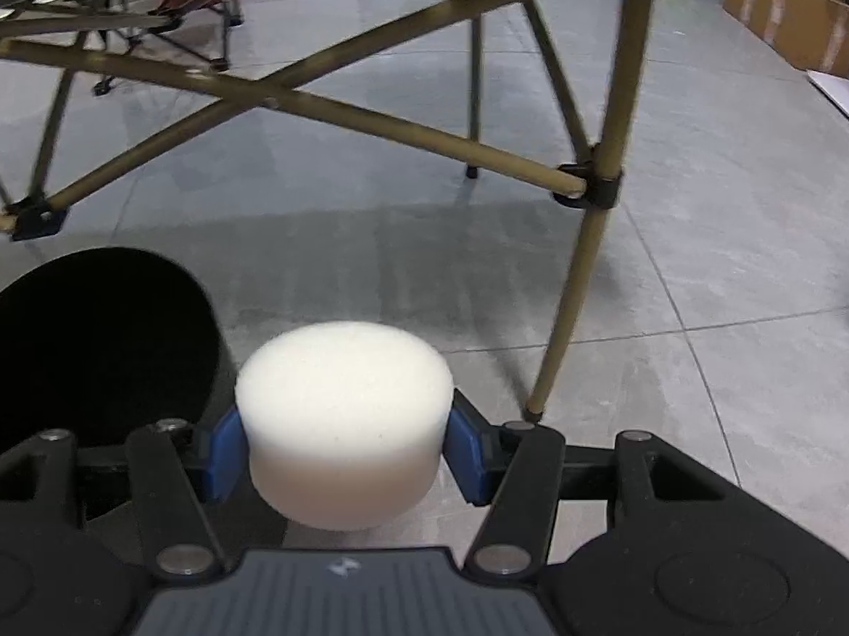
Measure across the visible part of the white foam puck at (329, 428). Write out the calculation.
Actual size: about 4.7 cm
Opposite edges: (249, 445), (452, 404)
Apparent size = sqrt((452 - 249)^2 + (445 - 404)^2) = 207 px
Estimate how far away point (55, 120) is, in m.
0.384
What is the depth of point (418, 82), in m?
1.048
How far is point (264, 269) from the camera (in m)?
0.722
